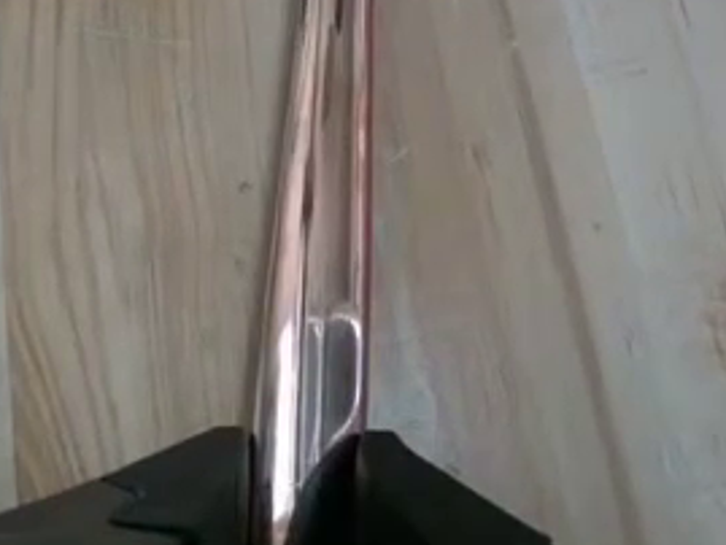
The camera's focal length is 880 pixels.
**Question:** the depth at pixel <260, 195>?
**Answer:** About 10.4 cm

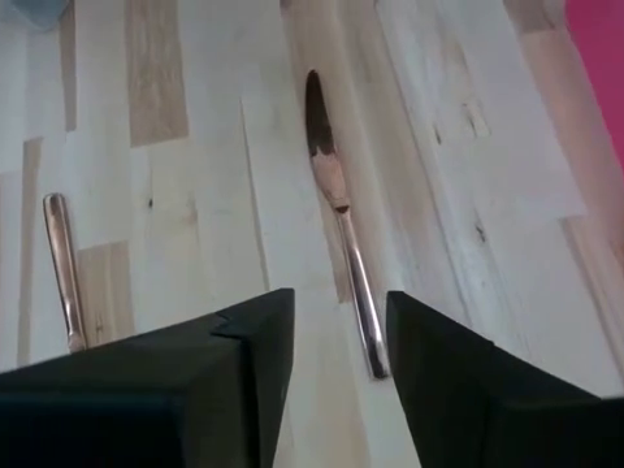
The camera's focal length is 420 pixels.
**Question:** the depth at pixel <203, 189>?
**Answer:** About 30.5 cm

